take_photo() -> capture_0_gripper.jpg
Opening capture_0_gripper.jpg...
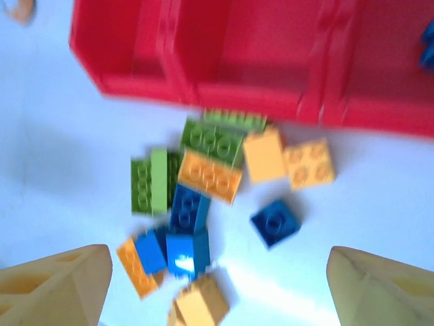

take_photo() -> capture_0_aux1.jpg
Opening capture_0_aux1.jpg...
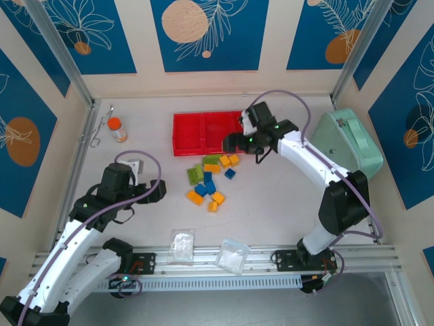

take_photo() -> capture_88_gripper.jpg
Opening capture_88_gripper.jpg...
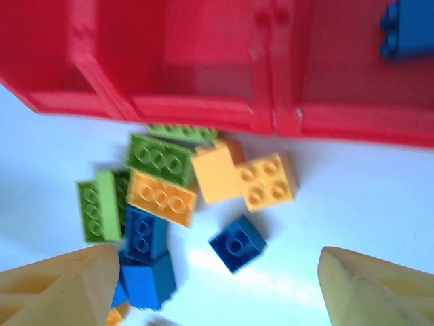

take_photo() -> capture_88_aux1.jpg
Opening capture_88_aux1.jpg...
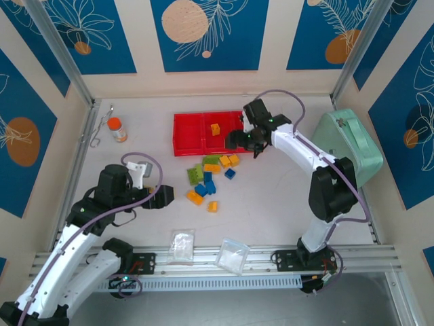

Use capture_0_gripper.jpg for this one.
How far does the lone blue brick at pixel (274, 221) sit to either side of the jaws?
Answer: right: 0.05 metres
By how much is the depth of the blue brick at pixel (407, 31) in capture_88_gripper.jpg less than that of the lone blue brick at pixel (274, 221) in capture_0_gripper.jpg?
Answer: 0.08 metres
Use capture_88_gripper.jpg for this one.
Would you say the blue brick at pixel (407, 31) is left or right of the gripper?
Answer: right
